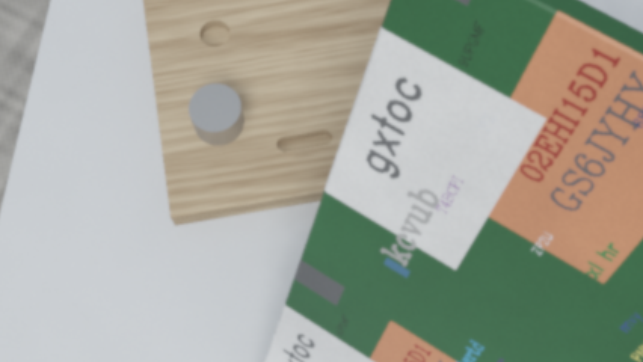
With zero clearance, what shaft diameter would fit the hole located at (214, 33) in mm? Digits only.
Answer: 10
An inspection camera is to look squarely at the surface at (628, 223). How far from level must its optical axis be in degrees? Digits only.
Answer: 23
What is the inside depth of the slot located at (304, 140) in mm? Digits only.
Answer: 4
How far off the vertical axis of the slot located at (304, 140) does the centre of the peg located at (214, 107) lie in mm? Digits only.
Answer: 30
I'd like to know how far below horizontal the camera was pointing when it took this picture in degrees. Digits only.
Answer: 72
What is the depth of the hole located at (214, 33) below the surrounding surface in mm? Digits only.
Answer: 5
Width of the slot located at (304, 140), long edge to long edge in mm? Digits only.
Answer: 5
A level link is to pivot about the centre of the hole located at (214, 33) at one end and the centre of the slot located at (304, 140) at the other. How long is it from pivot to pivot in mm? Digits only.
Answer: 51
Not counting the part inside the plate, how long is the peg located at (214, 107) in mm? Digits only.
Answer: 13
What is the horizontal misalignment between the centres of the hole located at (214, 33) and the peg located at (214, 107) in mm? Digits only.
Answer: 34
